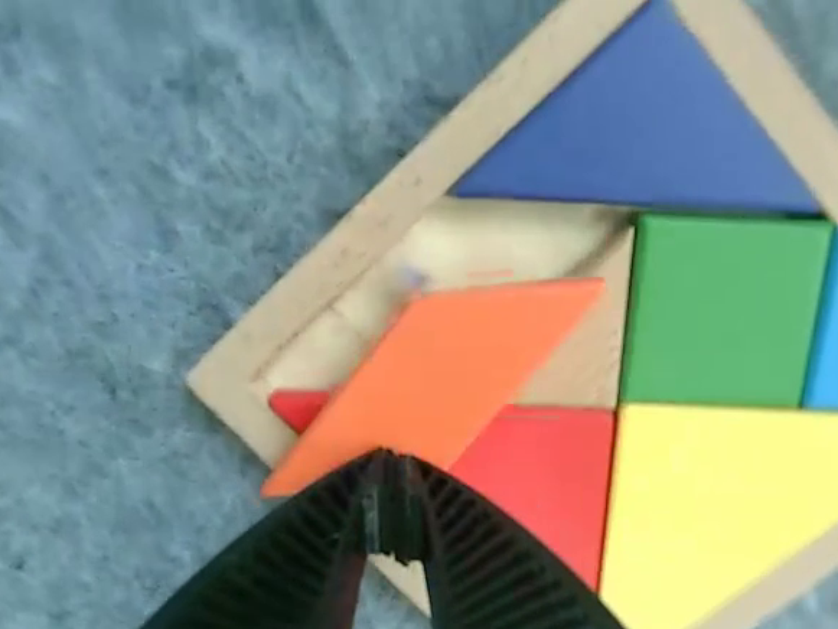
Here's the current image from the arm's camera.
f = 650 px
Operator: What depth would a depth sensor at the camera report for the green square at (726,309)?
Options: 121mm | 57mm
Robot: 121mm
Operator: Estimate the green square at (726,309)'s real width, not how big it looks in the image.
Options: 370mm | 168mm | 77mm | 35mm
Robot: 35mm
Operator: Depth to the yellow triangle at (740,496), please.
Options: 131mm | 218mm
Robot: 131mm
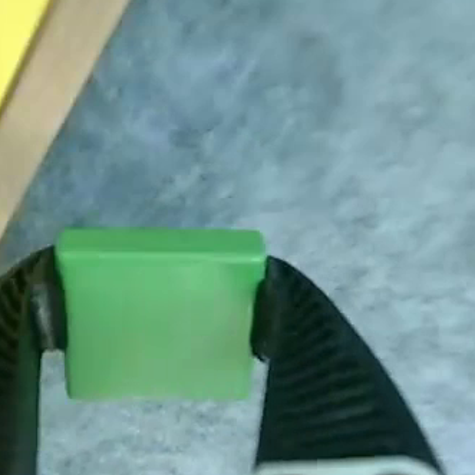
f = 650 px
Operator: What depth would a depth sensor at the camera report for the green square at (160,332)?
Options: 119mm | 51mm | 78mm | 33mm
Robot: 119mm
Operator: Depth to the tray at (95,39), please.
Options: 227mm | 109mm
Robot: 109mm
